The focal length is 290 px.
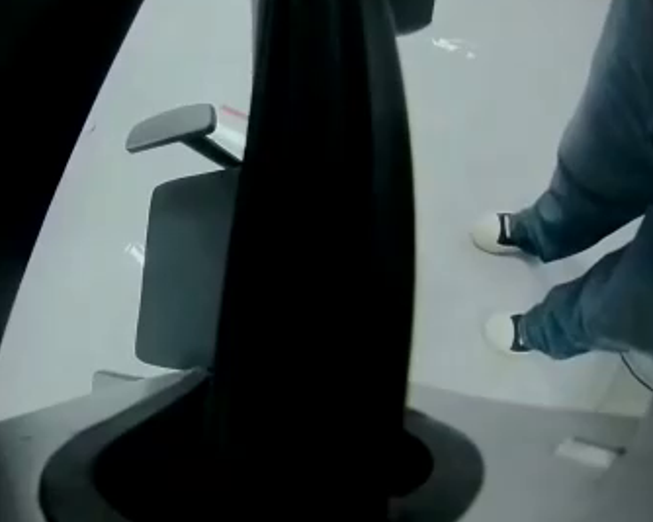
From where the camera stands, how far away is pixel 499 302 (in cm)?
94.6

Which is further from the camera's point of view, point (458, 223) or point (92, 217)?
point (92, 217)

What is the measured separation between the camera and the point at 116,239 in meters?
1.328

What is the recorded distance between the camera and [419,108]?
3.645 ft

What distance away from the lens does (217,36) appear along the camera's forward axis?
1.536 m

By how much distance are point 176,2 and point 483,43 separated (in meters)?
2.487

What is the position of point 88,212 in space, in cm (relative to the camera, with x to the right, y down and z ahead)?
(-145.4, -27.9, 142.5)

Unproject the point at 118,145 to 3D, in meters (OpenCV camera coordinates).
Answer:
(-1.322, -0.742, 1.495)

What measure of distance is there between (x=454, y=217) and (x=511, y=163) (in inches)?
12.26

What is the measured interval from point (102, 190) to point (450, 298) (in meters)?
1.903

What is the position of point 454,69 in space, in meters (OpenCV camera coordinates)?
(0.588, -0.789, 1.114)

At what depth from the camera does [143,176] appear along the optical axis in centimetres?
137.8

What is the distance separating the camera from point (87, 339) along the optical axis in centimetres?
123.4

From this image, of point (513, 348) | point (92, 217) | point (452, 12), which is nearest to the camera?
point (513, 348)

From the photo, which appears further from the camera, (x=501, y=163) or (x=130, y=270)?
(x=130, y=270)

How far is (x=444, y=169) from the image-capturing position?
41.42 inches

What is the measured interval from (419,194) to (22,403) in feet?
8.725

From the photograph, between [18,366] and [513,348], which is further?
[18,366]

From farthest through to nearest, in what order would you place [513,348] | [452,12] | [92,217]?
[92,217]
[452,12]
[513,348]

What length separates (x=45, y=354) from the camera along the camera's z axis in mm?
1280

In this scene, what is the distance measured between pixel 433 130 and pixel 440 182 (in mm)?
223

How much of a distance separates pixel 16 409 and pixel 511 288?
2.892m

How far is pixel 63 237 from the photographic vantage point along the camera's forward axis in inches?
56.50
